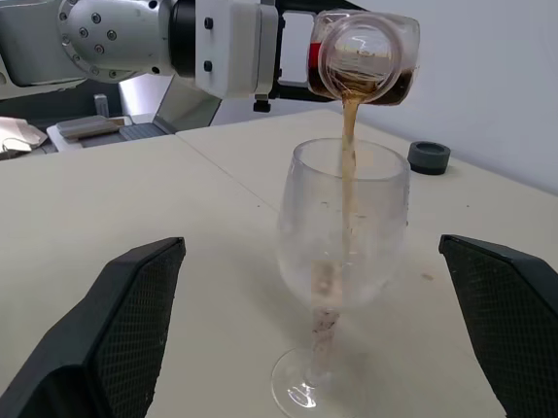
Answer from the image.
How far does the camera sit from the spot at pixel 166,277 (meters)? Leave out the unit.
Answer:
0.09
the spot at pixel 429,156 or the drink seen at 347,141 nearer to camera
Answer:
drink seen at 347,141
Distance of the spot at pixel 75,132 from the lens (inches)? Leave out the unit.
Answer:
41
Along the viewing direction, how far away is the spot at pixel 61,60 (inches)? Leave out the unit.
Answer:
9
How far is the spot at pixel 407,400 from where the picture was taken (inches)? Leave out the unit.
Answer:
10
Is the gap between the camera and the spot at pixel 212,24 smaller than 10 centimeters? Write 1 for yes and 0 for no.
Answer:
0
